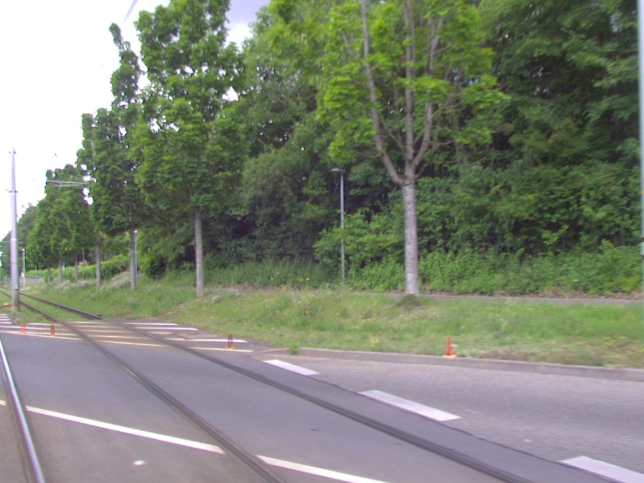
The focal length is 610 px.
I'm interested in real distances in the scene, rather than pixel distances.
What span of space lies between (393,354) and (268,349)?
2462mm

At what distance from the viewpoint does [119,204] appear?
30.8 metres

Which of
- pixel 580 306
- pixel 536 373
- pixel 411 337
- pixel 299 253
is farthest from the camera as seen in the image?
pixel 299 253

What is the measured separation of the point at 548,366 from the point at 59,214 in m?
43.8

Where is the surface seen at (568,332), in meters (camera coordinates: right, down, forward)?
(3.65, 1.31, 9.19)

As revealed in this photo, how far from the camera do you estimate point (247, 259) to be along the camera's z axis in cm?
2976

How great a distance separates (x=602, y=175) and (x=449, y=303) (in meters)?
5.12

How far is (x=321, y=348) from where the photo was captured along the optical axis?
1005 centimetres

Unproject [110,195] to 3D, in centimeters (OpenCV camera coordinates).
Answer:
(-1034, -220, 2928)

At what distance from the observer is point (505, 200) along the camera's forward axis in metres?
16.1

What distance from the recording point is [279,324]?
13.5m

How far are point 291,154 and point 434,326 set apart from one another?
13.8 metres

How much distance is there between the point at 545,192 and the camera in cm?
1523

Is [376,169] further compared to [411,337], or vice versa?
[376,169]

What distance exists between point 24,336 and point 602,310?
13.0 m

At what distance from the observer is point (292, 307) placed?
14.7m

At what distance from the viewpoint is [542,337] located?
9.08 metres

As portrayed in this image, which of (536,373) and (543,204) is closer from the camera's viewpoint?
(536,373)

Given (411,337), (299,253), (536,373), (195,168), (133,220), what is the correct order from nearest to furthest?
(536,373) < (411,337) < (195,168) < (299,253) < (133,220)

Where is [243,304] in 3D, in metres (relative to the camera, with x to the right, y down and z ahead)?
(-2.28, 1.75, 17.37)

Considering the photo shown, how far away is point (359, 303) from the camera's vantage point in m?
13.1

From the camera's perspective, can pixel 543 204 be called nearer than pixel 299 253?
Yes

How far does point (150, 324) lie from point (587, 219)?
11927 millimetres
